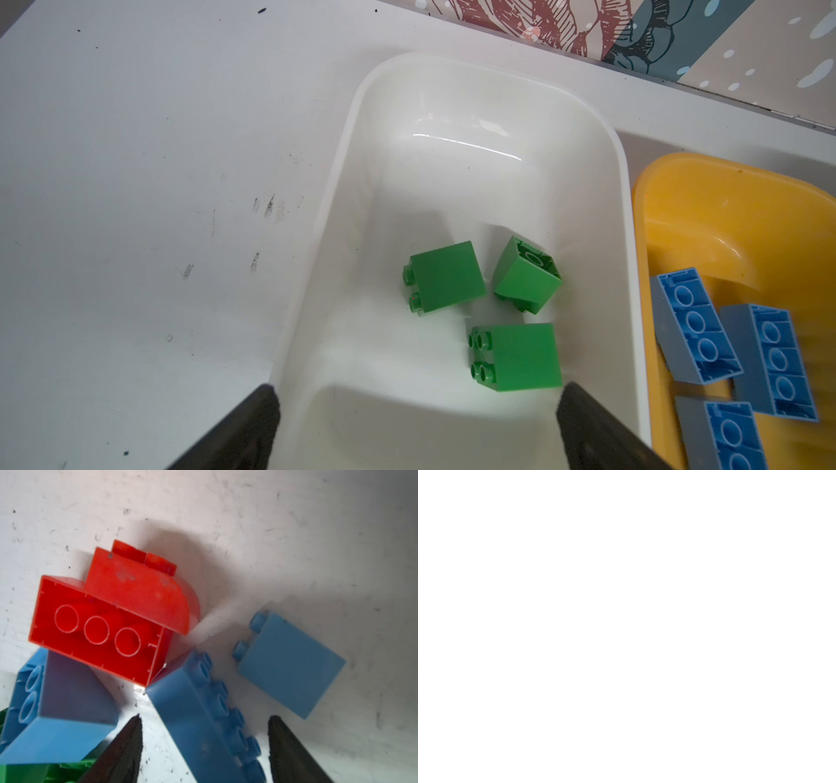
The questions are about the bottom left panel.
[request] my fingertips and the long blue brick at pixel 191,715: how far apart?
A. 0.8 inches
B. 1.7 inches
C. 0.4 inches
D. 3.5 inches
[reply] C
